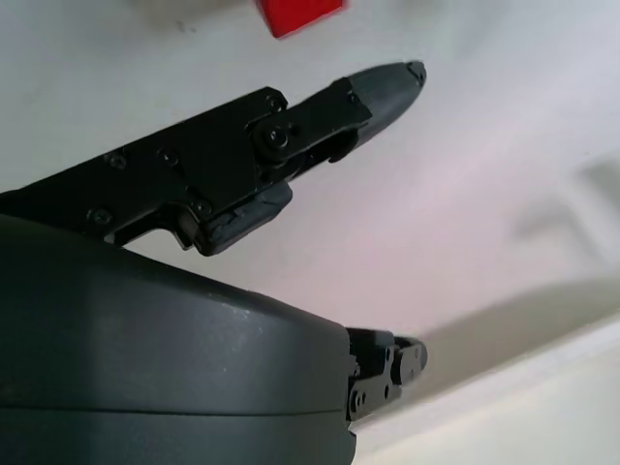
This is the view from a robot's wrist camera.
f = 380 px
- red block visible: Yes.
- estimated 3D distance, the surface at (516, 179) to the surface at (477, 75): 10.5 in.
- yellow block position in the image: No yellow block visible.
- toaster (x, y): Not in the image.
